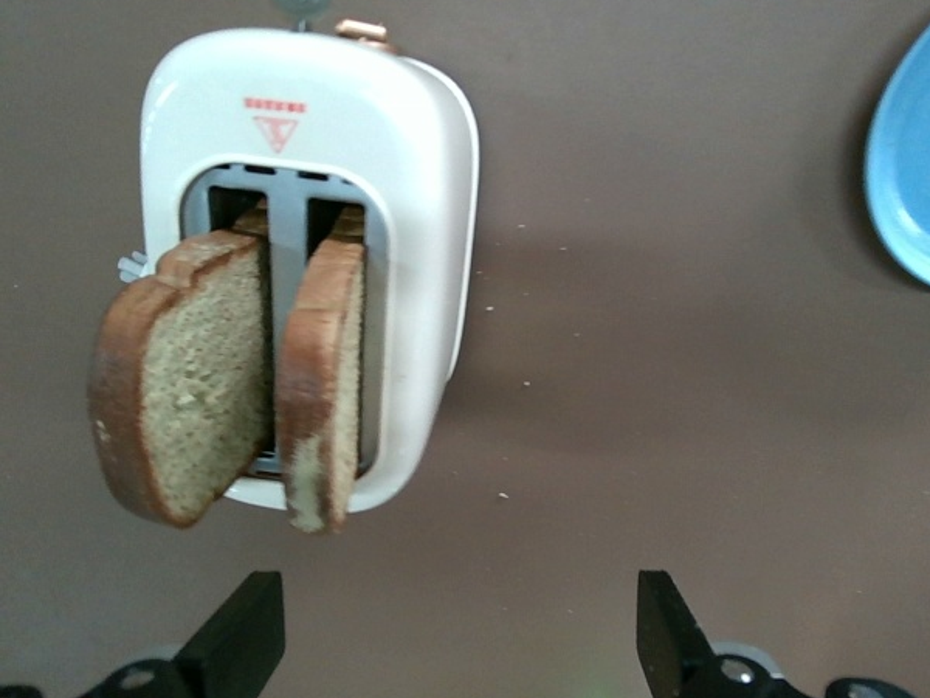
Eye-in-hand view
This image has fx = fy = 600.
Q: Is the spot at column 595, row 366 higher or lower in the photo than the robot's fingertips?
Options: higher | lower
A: higher
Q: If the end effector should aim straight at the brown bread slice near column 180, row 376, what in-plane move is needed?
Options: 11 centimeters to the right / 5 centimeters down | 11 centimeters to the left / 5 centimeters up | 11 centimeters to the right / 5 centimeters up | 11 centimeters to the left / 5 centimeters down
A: 11 centimeters to the left / 5 centimeters up
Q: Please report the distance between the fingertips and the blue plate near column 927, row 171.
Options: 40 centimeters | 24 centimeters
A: 40 centimeters
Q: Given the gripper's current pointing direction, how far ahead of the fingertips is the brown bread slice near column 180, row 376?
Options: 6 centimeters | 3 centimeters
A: 6 centimeters
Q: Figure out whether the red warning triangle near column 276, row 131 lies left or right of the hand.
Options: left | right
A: left
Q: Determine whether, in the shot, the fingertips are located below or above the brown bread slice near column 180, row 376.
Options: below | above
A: below
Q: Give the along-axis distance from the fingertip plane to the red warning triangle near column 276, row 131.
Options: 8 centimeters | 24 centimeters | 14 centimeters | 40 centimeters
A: 8 centimeters
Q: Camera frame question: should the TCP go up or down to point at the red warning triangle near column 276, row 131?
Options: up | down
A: up
